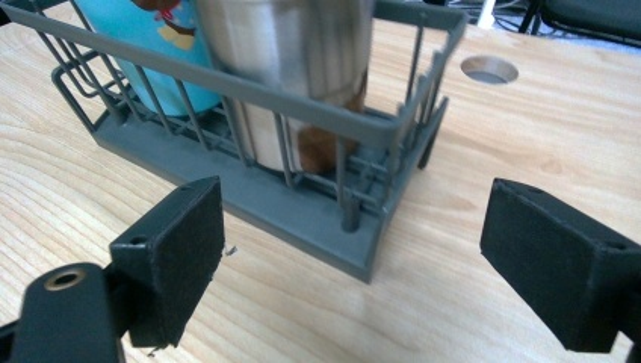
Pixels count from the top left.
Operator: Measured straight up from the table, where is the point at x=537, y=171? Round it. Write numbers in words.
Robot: zero inches
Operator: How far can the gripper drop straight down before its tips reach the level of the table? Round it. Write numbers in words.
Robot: three inches
